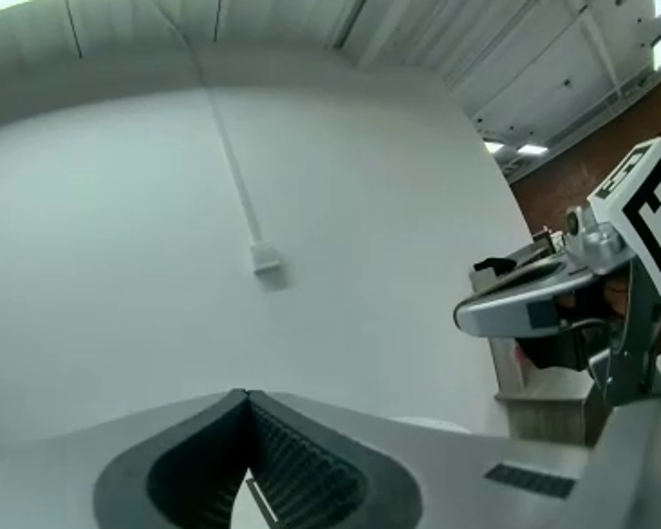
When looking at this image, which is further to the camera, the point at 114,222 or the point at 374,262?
the point at 374,262

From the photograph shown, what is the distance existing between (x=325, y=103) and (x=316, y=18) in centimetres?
57.8

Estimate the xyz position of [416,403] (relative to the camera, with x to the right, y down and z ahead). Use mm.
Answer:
(360, 540, 1053)

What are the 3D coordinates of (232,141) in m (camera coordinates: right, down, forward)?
(-0.368, -0.497, 0.975)

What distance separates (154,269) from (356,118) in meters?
1.212

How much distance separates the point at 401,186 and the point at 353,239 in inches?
17.21

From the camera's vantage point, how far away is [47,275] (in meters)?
0.540

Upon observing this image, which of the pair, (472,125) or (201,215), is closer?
(201,215)

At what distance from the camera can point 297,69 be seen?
128.2 cm

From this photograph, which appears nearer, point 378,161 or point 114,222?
point 114,222

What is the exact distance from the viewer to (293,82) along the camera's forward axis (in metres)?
1.234

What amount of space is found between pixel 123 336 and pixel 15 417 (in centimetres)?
45.7

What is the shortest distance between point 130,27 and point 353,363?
1.770m

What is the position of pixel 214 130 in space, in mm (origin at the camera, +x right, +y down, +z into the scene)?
(-440, -547, 952)

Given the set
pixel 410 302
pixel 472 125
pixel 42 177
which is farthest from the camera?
pixel 472 125

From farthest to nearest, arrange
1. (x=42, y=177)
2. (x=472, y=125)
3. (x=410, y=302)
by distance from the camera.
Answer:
(x=472, y=125) > (x=410, y=302) > (x=42, y=177)

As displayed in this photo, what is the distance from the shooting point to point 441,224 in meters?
1.390

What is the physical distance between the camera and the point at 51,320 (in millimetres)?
520

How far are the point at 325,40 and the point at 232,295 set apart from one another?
5.367 ft

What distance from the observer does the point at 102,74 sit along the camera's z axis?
773 millimetres

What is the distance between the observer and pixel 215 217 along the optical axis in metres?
0.862

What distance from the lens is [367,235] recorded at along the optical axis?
114.2cm

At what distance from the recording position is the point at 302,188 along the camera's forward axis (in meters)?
1.060
